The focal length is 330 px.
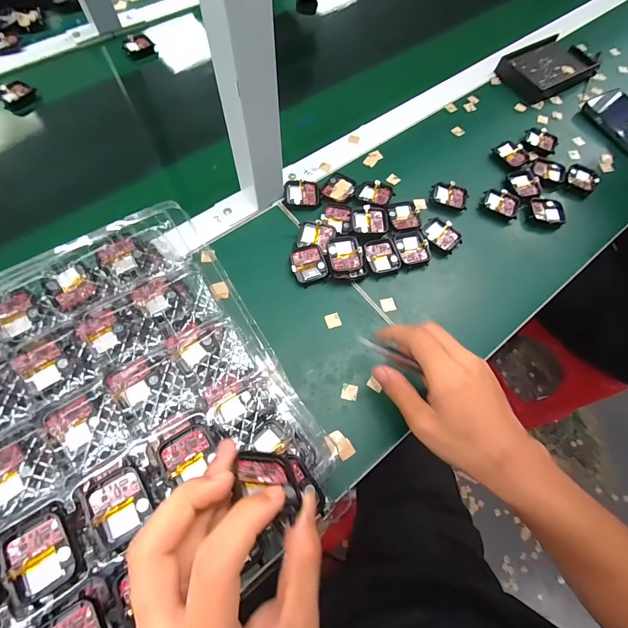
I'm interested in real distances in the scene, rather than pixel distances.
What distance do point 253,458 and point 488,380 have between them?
0.608ft

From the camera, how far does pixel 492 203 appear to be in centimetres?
42.6

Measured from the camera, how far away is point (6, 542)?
0.688ft

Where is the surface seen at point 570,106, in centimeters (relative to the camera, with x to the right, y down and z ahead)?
(39.8, -32.1, 51.6)

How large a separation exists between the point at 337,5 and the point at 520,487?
83.39 inches

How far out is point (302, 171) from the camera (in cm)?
44.3

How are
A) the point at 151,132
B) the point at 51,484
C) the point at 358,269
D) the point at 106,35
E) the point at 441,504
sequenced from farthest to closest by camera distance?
the point at 151,132
the point at 106,35
the point at 441,504
the point at 358,269
the point at 51,484

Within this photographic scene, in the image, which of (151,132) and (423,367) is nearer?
(423,367)

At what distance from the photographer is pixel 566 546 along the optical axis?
25.3 centimetres

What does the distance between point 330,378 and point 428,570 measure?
260mm

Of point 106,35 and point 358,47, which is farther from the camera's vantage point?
point 358,47

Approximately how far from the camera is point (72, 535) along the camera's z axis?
0.702 feet

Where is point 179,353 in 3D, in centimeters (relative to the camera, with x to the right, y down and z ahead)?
(-10.8, 3.2, 26.7)

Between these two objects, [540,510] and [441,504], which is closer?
[540,510]

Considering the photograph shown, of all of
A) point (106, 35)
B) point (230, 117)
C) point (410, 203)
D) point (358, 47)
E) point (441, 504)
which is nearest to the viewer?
point (230, 117)

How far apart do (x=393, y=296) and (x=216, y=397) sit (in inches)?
8.65

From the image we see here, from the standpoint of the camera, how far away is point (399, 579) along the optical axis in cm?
38.3

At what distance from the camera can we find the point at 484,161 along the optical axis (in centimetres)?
45.8

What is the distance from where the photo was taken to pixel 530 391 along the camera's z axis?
1.10 metres

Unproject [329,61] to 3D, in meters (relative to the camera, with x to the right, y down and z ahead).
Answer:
(0.085, -1.393, 1.838)

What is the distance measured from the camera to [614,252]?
59.1 centimetres

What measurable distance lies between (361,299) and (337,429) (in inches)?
5.55
